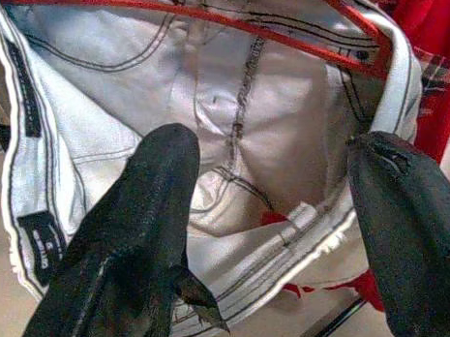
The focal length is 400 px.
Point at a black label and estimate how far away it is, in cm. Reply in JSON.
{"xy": [29, 102], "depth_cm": 20.3}
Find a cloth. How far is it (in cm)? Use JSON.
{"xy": [98, 76], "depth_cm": 35.5}
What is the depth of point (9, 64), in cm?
19.4
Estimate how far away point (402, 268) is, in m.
0.072
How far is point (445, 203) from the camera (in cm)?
6.7
